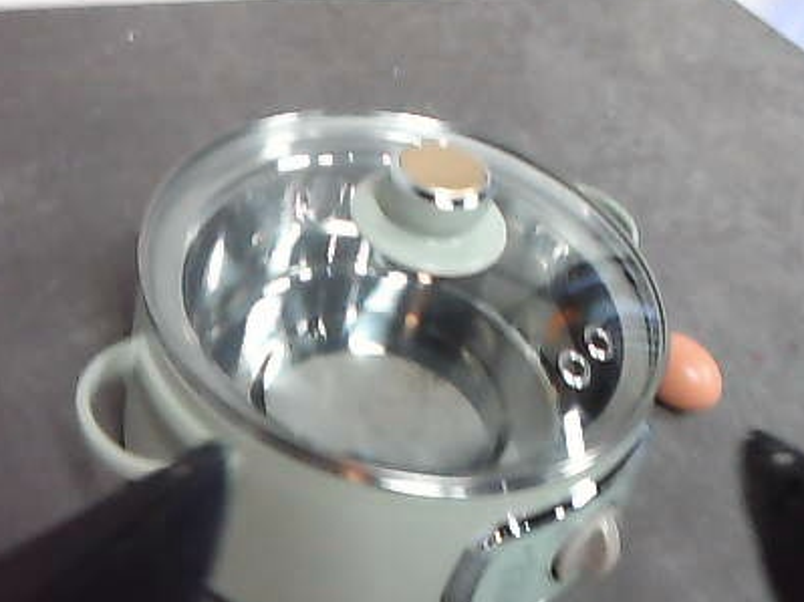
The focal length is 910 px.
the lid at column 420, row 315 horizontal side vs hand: left
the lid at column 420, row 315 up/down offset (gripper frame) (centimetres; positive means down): 13.3
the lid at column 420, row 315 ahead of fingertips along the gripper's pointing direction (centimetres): 37.6
